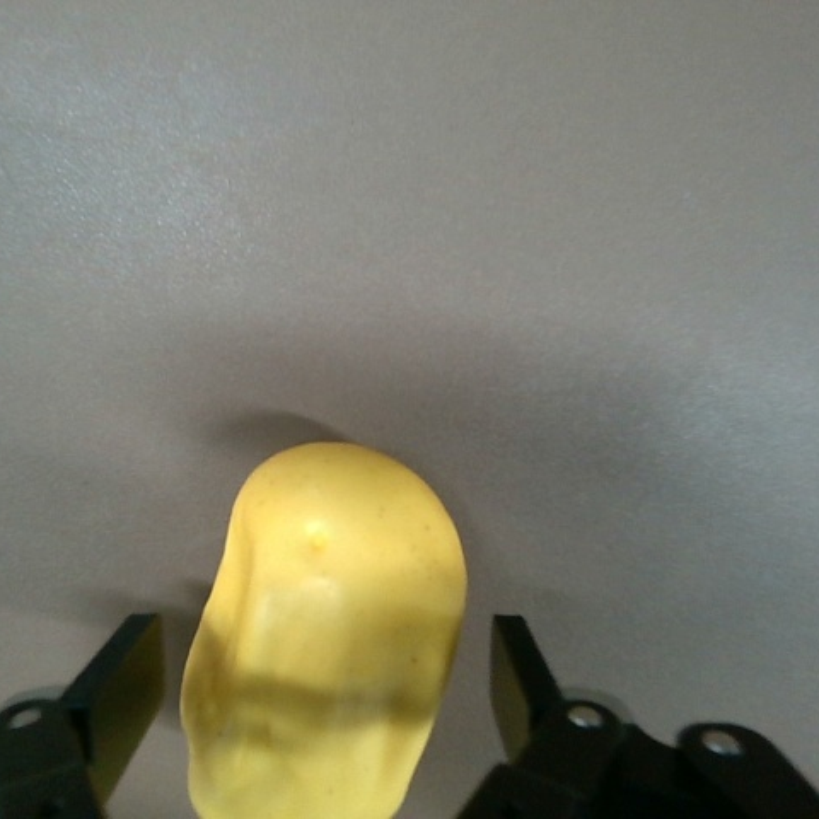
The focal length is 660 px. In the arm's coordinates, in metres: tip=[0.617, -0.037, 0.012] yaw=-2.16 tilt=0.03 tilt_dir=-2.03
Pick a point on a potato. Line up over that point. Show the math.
Potato: pixel (330, 633)
Going straight down, the gripper lands at: (327, 666)
Offset right in the picture ≈ 0.003 m
Offset up in the picture ≈ 0.026 m
Picture right, in the arm's axes = (cos(yaw), sin(yaw)) = (cos(-2.16), sin(-2.16)) = (-0.556, -0.831)
Picture up, in the arm's axes = (-sin(yaw), cos(yaw)) = (0.831, -0.556)
Move = offset right * picture right + offset up * picture up = 0.003 * (-0.556, -0.831) + 0.026 * (0.831, -0.556) = (0.020, -0.017) m
Target = tip + move = (0.617, -0.037) + (0.020, -0.017) = (0.637, -0.054) m
Distance to move = sqrt(0.020^2 + (-0.017)^2) = 0.026 m
Lined up before the move (within 0.02 m)? 0.026 >= 0.02, so no
